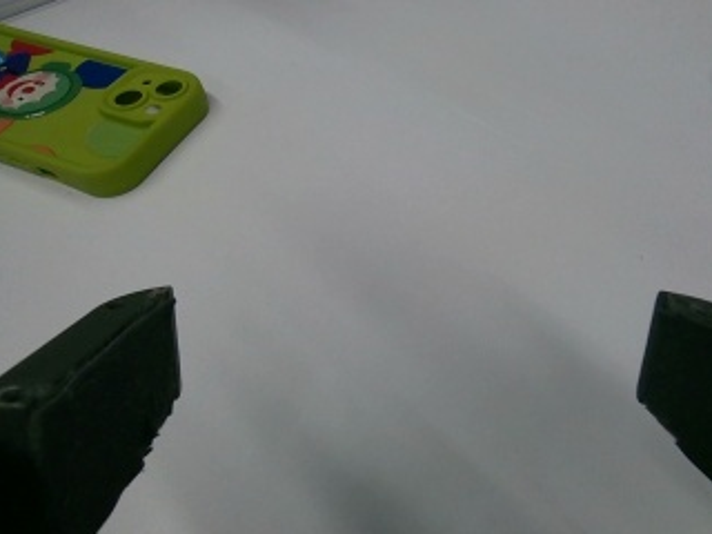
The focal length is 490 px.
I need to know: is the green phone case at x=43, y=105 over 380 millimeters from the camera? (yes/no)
no

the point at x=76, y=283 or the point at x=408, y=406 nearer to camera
the point at x=408, y=406

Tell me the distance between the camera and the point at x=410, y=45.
259 millimeters

